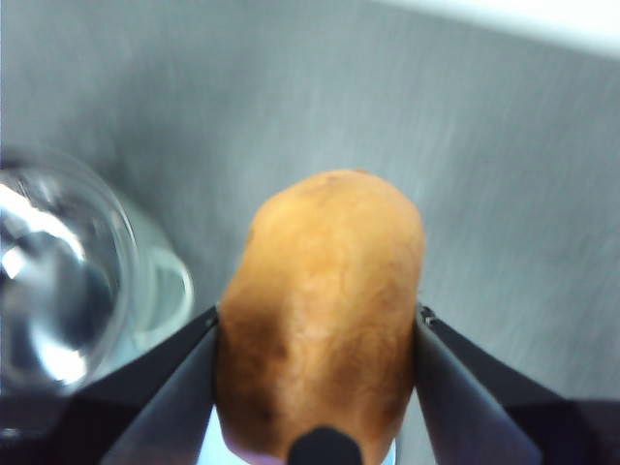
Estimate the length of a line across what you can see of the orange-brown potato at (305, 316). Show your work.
Physical size ~ 5.1 cm
Edges: (218, 309), (412, 326)
Size in pixels = sqrt((412 - 218)**2 + (326 - 309)**2) = 195 px
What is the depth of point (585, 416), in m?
0.058
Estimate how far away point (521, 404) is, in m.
0.078
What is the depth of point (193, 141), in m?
0.505
